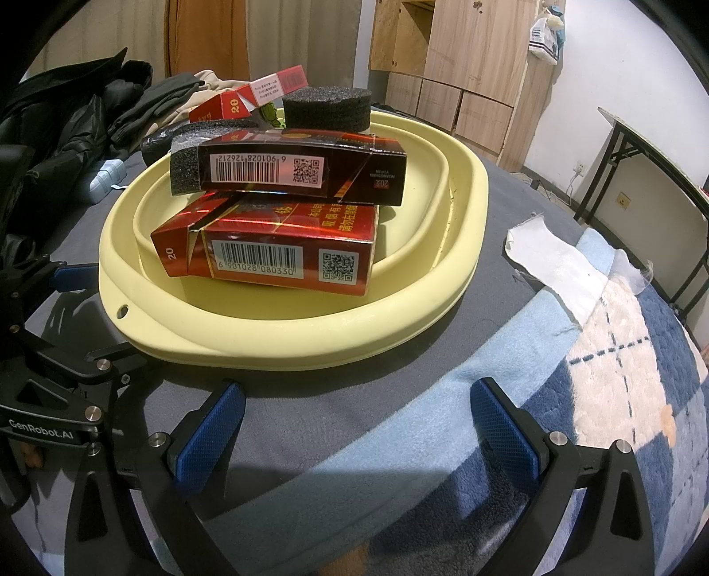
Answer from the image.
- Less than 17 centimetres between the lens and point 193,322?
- Yes
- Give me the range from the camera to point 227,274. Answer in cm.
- 10.5 centimetres
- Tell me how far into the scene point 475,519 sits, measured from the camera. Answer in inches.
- 3.1 inches
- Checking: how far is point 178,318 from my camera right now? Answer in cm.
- 9.4 centimetres
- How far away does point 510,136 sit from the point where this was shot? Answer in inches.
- 46.7 inches
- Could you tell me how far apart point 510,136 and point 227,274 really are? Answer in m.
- 1.734 metres
